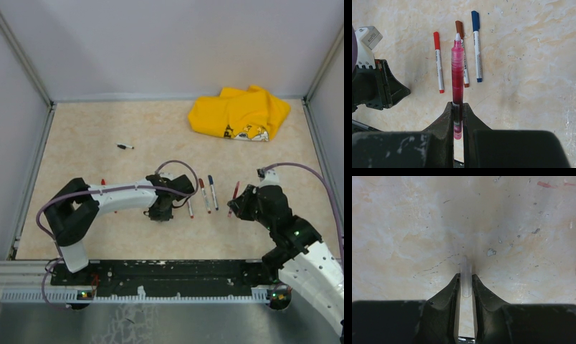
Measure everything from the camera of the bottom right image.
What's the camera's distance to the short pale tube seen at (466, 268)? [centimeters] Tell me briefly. 14.7 centimetres, roughly.
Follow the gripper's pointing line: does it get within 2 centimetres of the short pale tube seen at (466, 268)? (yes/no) Yes.
